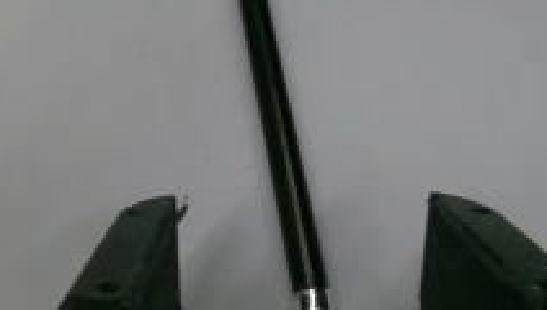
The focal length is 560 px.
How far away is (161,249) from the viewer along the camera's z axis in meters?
0.08

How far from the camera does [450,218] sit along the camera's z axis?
8.8 centimetres

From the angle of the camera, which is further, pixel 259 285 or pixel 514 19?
pixel 514 19

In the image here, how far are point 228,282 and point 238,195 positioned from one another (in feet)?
0.07

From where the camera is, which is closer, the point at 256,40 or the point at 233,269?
the point at 233,269

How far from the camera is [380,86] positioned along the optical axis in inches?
5.34

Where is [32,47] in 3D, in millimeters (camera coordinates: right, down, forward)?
(-60, -27, 139)

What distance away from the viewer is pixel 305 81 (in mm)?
136

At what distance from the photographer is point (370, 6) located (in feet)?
0.48

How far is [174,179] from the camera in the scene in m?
0.12

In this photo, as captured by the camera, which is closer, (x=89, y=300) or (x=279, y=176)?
(x=89, y=300)

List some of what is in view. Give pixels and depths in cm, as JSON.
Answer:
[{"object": "thin brush", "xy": [279, 143], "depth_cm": 12.5}]

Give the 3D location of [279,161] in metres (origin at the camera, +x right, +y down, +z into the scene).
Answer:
(0.001, 0.002, 0.124)

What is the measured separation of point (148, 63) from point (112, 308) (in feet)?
0.27

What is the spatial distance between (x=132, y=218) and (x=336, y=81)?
6.6 centimetres

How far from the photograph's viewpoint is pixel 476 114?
0.435 feet

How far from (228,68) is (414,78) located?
44mm

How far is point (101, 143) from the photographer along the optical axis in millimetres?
128
